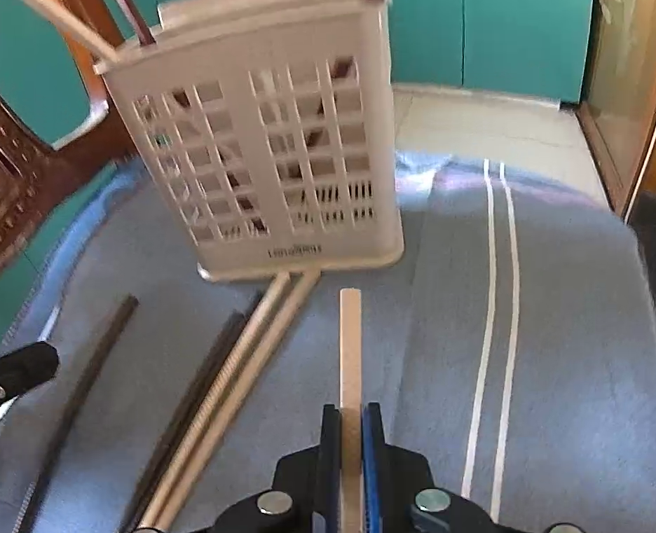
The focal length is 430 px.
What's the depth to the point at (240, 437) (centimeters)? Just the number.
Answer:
19.3
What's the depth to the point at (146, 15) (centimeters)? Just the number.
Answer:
103.3
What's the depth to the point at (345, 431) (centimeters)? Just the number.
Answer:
11.7
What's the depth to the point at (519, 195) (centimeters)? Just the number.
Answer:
28.0
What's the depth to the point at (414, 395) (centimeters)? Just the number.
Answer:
19.5
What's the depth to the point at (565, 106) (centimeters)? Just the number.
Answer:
131.1
